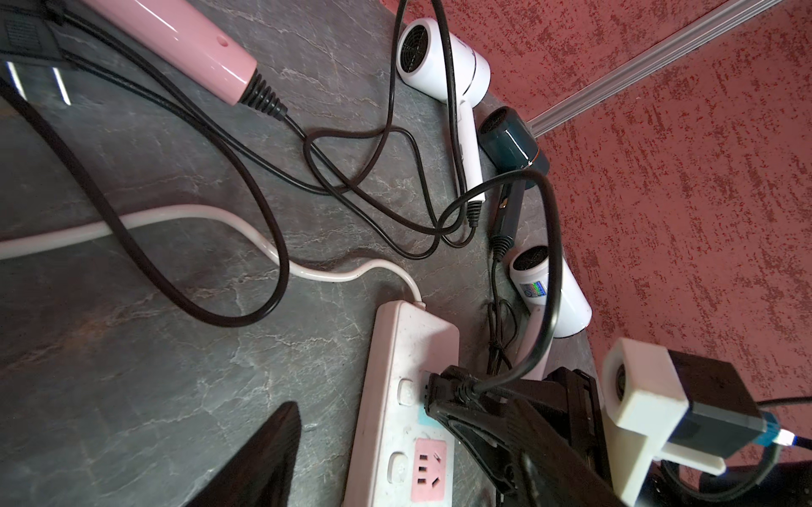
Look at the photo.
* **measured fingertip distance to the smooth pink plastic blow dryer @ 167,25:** 21 centimeters.
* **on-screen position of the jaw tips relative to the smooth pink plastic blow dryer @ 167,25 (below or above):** Below.
